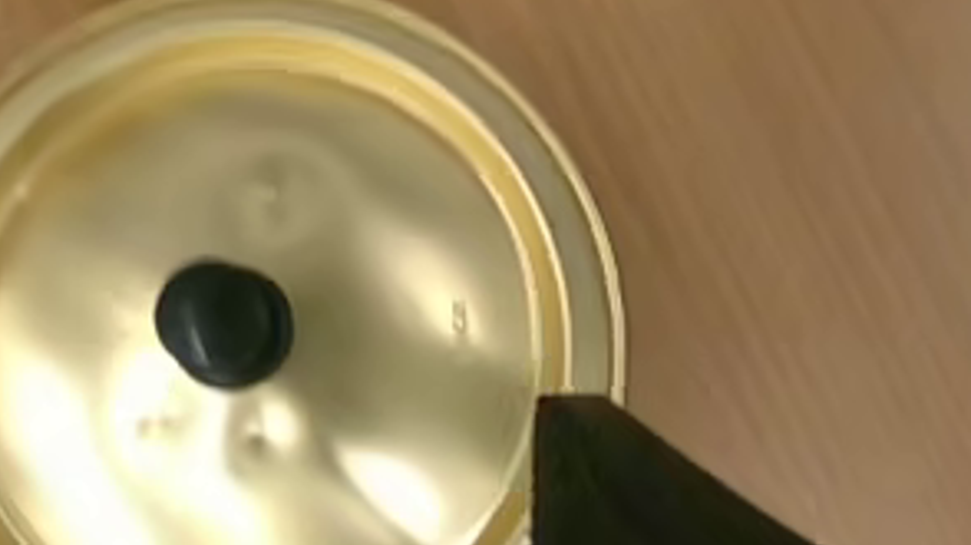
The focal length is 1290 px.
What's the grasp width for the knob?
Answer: ~29 mm.
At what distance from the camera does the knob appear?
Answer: ~268 mm.
